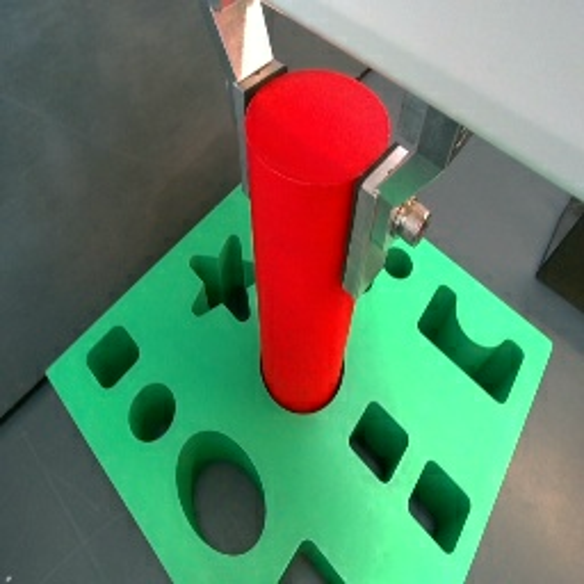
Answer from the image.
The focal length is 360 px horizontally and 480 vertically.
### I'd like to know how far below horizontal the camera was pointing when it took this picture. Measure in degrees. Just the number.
55

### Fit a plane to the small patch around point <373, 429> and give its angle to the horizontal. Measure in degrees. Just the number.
87

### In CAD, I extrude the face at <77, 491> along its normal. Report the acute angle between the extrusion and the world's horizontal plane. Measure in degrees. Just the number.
90

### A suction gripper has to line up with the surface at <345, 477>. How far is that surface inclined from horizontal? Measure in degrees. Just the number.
0

